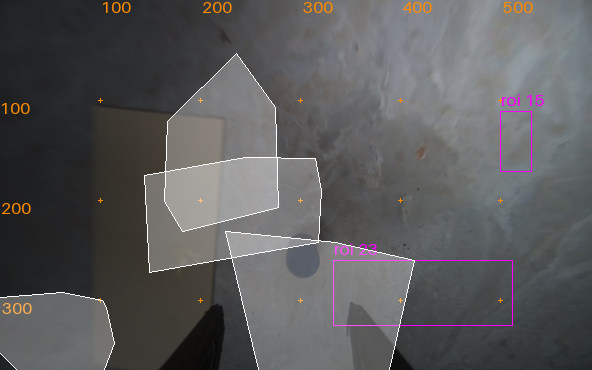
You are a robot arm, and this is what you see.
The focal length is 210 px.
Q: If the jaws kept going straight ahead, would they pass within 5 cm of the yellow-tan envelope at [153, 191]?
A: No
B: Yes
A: A
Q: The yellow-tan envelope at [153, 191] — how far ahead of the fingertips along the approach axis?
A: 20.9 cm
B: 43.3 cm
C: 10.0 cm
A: C
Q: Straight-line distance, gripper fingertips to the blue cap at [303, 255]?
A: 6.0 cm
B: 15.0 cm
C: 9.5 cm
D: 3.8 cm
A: A
